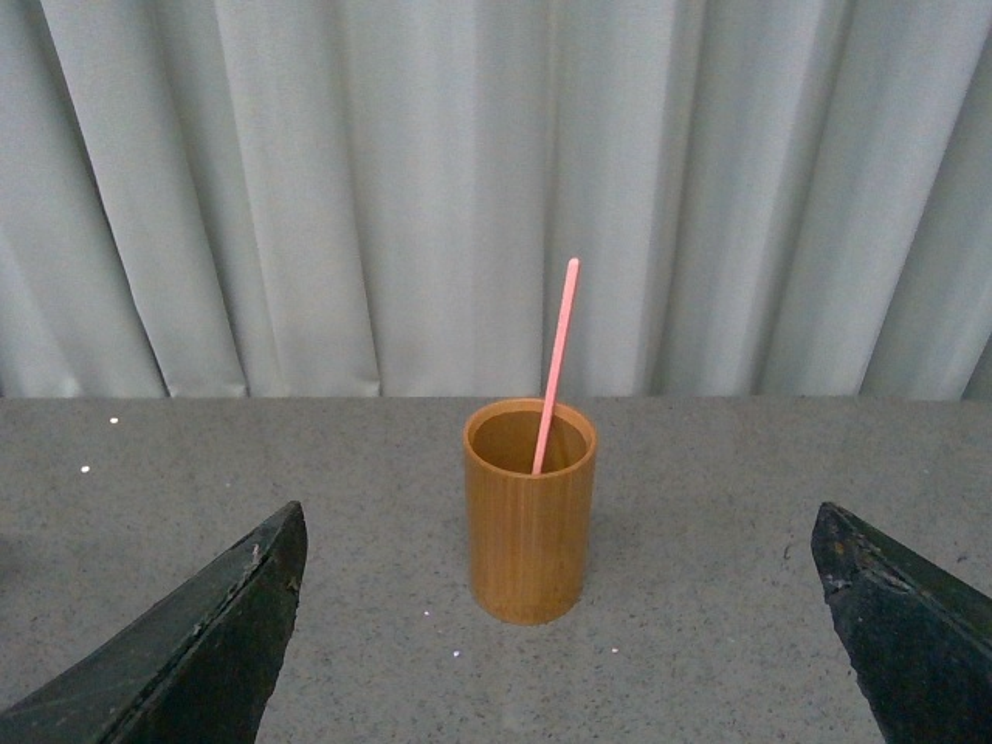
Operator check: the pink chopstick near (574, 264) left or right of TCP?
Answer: With the gripper as reference, the pink chopstick near (574, 264) sits to the right.
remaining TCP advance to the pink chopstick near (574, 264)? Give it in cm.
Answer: Counting only the direction the gripper points, the pink chopstick near (574, 264) is ahead of the jaw tips by 30.6 cm.
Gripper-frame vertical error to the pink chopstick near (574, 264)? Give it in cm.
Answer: The TCP, moving up or down in gripper coordinates to center on the pink chopstick near (574, 264), needs to go 6.5 cm down.
